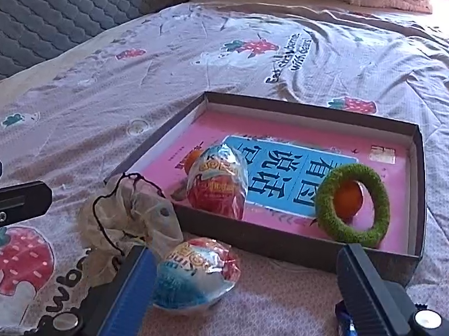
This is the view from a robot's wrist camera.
Relative to the cream scrunchie, the blue toy egg at (196, 275) is on the right in the image.
The cream scrunchie, compared to the red-blue toy egg at (219, 183), appears on the left side in the image.
Sliding the cream scrunchie over to the blue toy egg at (196, 275) would move it in the image in this vertical direction: down.
the on-screen vertical direction for getting the red-blue toy egg at (219, 183) to the blue toy egg at (196, 275) is down
